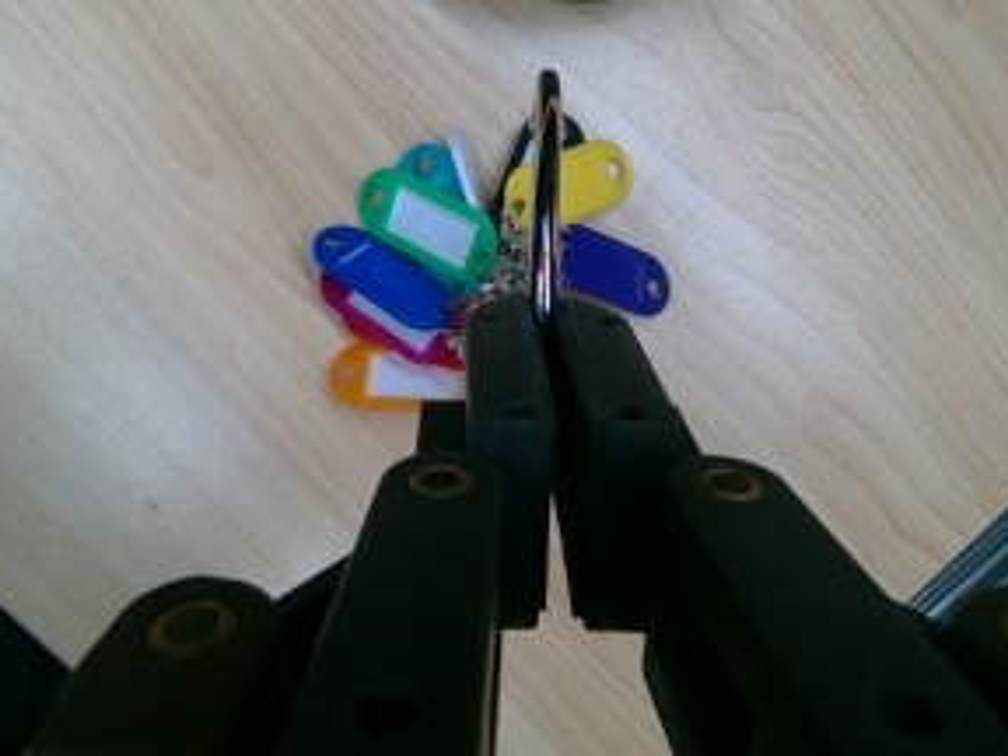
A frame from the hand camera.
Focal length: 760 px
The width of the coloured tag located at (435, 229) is 2.0 centimeters.
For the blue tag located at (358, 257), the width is 1.6 centimeters.
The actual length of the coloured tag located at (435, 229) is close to 4.3 centimeters.
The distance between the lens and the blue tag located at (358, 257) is 22.2 centimeters.
